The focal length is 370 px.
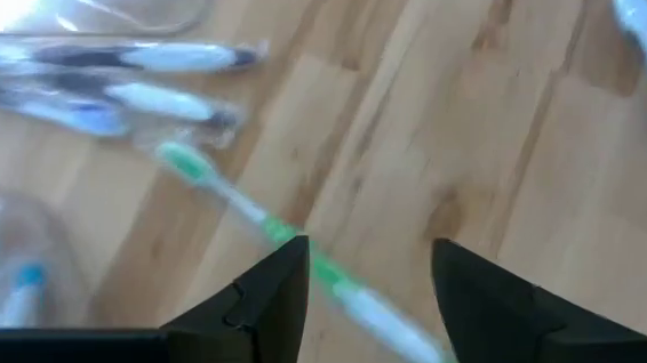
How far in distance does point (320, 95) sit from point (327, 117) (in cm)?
1.4

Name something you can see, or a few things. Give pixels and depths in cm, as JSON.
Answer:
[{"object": "green-and-white toothbrush", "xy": [369, 309], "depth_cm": 18.0}]

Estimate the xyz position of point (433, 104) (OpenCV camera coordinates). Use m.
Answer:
(0.061, -0.043, 0.206)

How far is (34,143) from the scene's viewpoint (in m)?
0.220

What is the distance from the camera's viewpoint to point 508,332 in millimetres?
62

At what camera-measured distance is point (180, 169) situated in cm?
19.9

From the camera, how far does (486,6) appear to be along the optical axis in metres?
0.215

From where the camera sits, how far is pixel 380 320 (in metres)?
0.179

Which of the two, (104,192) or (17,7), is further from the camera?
(17,7)

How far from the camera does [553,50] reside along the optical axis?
206 millimetres

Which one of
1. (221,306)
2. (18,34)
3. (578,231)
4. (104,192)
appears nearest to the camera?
(221,306)

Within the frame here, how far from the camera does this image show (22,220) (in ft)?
0.678

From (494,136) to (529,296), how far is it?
0.150 meters

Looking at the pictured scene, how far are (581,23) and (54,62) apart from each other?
0.306 m

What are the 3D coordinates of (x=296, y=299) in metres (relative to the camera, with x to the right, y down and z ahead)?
(-0.006, 0.028, 0.086)

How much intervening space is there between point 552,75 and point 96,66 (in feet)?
0.856

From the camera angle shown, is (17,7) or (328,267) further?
(17,7)

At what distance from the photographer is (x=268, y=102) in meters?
0.214
